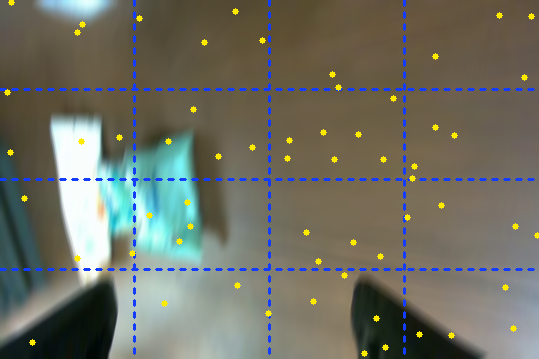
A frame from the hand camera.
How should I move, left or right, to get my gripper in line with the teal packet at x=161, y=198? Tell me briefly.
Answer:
Confirmed: left.
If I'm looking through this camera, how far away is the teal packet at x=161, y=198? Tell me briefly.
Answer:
Depth: 13.3 inches.
